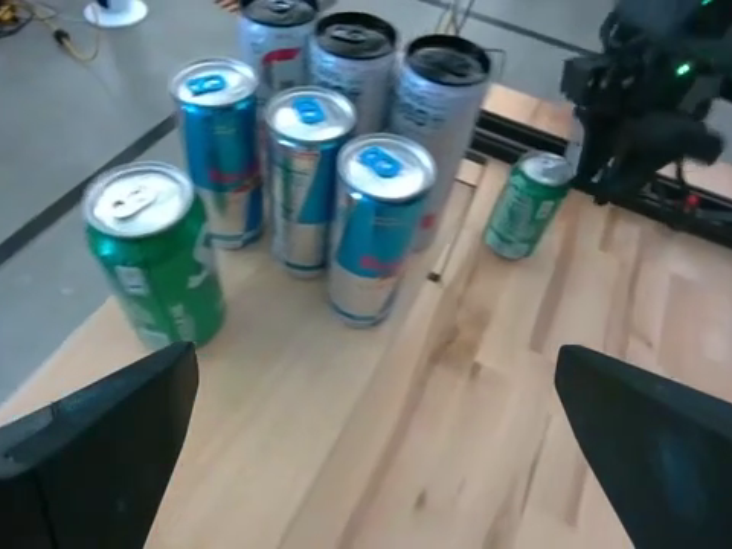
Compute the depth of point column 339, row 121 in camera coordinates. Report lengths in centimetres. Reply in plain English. Relative to the camera, point column 339, row 121 sits at a depth of 29.2 centimetres.
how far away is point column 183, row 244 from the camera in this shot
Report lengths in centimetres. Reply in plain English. Point column 183, row 244 is at a depth of 25.7 centimetres.
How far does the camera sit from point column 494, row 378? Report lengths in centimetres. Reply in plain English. From where the picture was taken, point column 494, row 378 is about 51.6 centimetres away.
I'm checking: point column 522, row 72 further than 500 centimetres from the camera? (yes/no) no
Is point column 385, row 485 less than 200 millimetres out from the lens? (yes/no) no
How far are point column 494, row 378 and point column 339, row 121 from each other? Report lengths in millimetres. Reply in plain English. Between point column 494, row 378 and point column 339, row 121, the distance is 334 millimetres.
